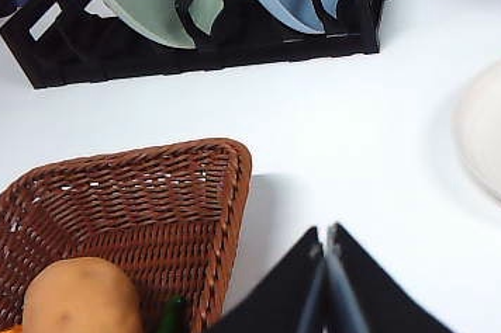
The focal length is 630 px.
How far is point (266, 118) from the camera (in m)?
0.581
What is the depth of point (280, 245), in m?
0.456
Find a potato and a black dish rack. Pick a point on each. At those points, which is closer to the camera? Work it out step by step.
Potato: at (82, 304), depth ≈ 35.9 cm
Black dish rack: at (82, 48), depth ≈ 70.2 cm
Comparison: 35.9 < 70.2
Answer: potato
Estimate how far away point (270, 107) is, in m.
0.591
